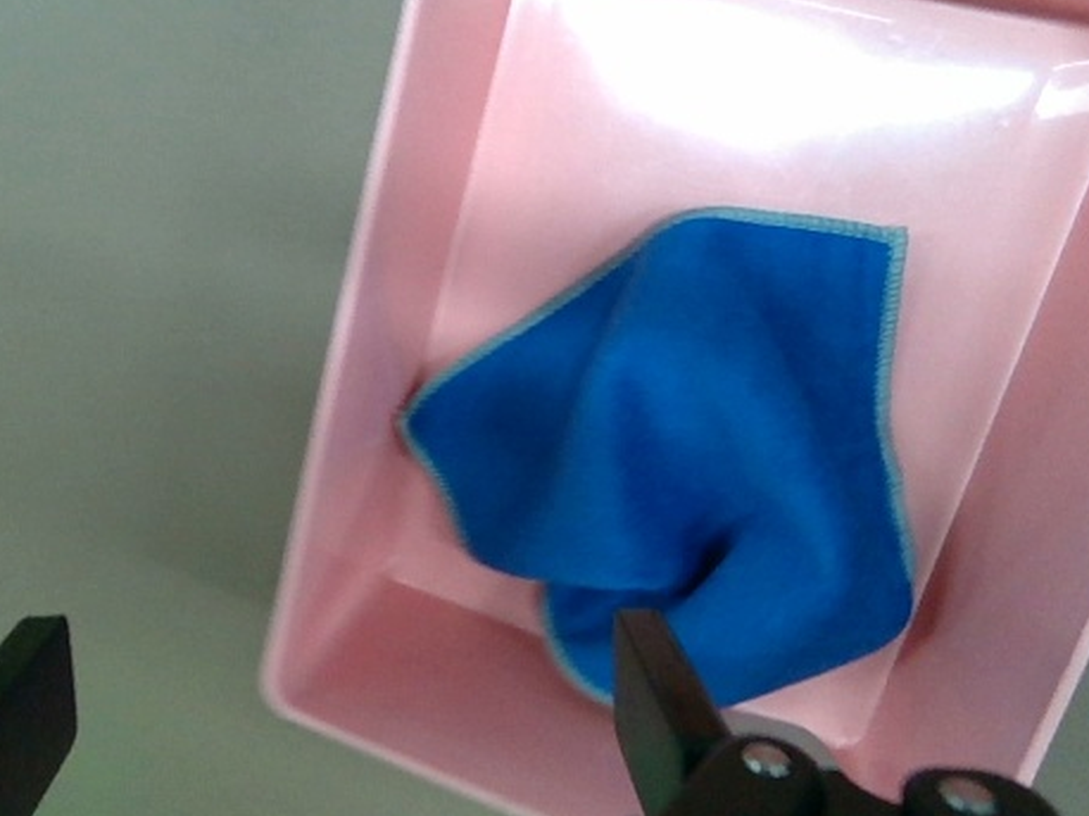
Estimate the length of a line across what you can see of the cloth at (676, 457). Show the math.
Real size ≈ 18.9 cm
Edge pixels: (422, 463), (893, 452)
Size in pixels = sqrt((893 - 422)^2 + (463 - 452)^2) = 471 px
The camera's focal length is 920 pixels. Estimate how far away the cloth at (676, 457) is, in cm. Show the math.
Distance from the camera = focal length * real size / size in pixels = 920 * 18.9 / 471 = 36.9 cm
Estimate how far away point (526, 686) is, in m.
0.389
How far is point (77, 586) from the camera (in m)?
0.489
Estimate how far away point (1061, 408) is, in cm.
30.9
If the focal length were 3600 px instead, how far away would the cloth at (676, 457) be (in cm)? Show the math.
Distance from the camera = focal length * real size / size in pixels = 3600 * 18.9 / 471 = 144.5 cm
